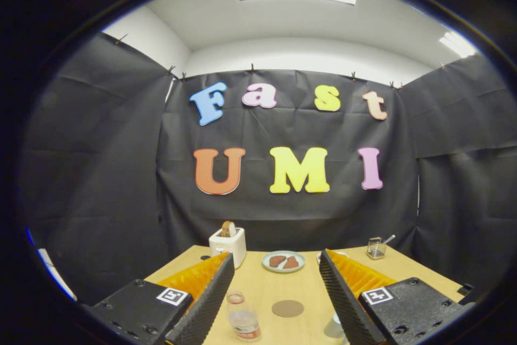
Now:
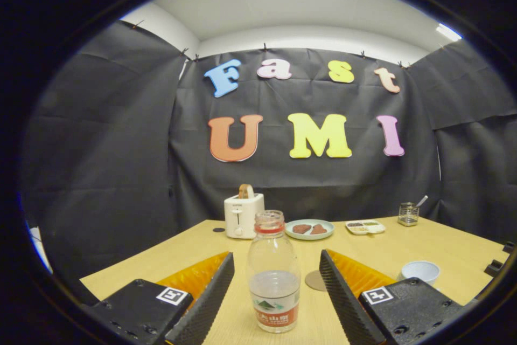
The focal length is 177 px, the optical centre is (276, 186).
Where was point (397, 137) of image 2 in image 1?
[376, 169]
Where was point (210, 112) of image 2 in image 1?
[195, 142]
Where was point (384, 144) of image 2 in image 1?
[363, 178]
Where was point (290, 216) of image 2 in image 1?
[268, 248]
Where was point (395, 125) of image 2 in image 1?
[376, 157]
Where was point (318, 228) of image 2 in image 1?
[291, 260]
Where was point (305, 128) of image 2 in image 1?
[285, 162]
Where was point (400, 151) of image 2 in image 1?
[378, 184]
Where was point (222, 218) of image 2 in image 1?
[208, 249]
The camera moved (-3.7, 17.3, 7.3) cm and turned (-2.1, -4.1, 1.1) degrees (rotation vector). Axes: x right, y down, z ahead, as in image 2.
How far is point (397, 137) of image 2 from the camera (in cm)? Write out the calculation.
In image 1: (376, 169)
Lens distortion: too large to triangulate
Estimated depth ~ 87.1 cm
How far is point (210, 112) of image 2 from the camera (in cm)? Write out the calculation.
In image 1: (195, 142)
Lens distortion: too large to triangulate
Estimated depth ~ 94.2 cm
